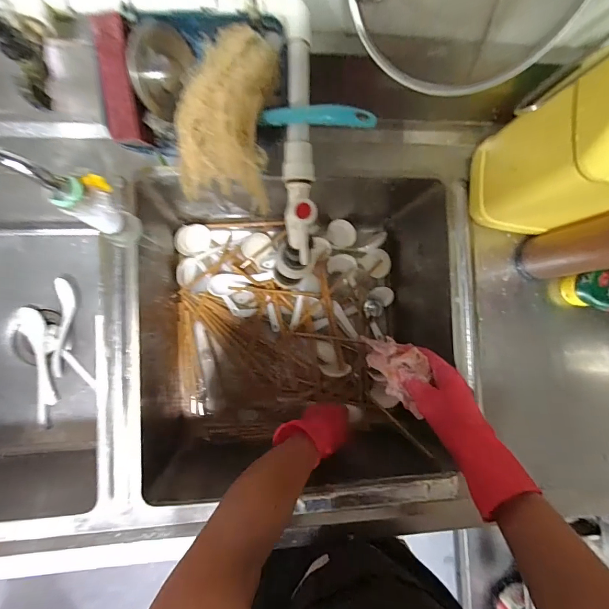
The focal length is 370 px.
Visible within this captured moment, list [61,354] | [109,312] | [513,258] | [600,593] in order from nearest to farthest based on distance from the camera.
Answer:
[600,593]
[109,312]
[513,258]
[61,354]

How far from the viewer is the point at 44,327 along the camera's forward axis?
0.780m

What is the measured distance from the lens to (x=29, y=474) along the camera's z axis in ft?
2.464

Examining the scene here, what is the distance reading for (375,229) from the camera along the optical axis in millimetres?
822

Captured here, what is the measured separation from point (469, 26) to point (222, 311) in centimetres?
60.8

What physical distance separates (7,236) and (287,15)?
73.7 cm

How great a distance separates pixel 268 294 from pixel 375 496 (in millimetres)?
421

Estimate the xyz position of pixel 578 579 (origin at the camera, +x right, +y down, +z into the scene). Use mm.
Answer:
(247, 248, 331)

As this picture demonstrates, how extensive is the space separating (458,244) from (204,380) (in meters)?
0.549

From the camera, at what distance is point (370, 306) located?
2.658ft

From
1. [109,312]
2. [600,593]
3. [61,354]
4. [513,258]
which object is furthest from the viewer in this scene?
[61,354]

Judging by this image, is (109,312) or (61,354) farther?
(61,354)

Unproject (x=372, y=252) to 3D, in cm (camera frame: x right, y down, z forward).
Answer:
(14.9, -11.3, 80.0)

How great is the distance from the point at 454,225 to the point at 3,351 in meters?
0.933

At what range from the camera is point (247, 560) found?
0.338m

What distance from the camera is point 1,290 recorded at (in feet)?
2.563

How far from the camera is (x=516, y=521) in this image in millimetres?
380

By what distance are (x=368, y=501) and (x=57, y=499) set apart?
2.160 ft

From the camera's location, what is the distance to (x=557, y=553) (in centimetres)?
34.9

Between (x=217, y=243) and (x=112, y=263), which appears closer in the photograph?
(x=112, y=263)

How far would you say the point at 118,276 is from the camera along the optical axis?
0.507 meters

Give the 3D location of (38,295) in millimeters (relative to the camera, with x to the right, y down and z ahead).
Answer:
(-584, -20, 808)

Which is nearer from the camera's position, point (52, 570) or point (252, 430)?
point (52, 570)
